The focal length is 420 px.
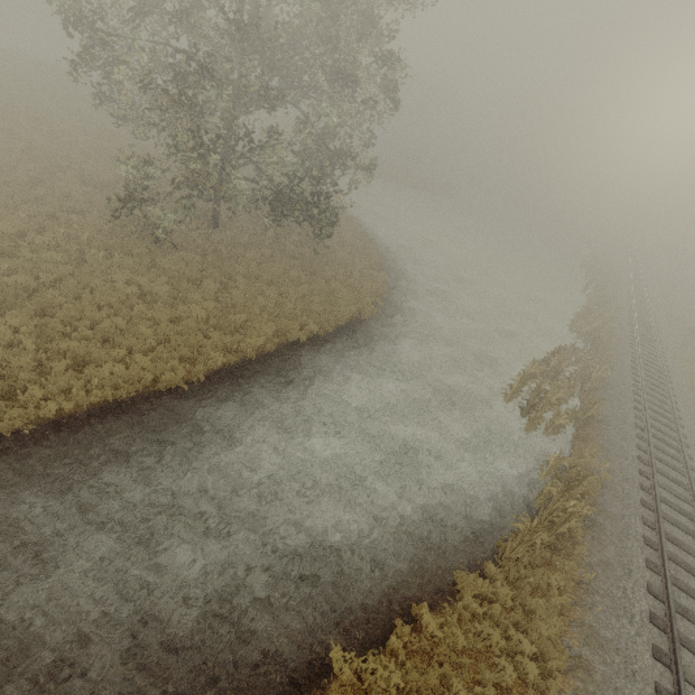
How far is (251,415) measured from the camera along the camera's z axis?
12.8 metres

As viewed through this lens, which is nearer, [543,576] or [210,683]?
[210,683]

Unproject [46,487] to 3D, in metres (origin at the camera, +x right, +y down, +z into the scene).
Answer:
(-6.62, 3.06, 8.85)

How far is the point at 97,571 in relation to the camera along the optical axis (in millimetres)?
7925

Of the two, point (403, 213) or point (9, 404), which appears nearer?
point (9, 404)

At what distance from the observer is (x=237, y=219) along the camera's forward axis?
2366 cm

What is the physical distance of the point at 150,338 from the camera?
533 inches

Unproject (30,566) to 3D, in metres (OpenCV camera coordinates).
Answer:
(-6.02, 4.16, 7.59)

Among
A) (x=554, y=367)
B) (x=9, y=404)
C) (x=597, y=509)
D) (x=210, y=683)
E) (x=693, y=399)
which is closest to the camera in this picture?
(x=210, y=683)

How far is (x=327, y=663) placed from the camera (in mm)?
7994

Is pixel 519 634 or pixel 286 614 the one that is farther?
pixel 519 634

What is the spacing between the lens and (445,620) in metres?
9.50

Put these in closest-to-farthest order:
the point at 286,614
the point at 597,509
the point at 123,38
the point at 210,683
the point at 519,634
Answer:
the point at 210,683 < the point at 286,614 < the point at 519,634 < the point at 597,509 < the point at 123,38

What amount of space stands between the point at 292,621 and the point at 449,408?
1055 cm

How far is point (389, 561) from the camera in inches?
408

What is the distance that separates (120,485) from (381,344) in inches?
484

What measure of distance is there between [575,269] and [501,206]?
86.3 ft

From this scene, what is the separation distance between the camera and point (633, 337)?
31.4 metres
